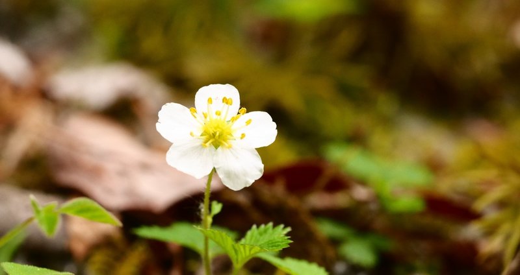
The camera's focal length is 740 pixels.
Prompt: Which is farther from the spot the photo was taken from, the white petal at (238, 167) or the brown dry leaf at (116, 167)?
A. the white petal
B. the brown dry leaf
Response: B. the brown dry leaf

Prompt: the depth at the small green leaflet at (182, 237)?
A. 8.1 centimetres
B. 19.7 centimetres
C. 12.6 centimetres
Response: C. 12.6 centimetres

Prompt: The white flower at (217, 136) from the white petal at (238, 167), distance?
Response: 0.7 centimetres

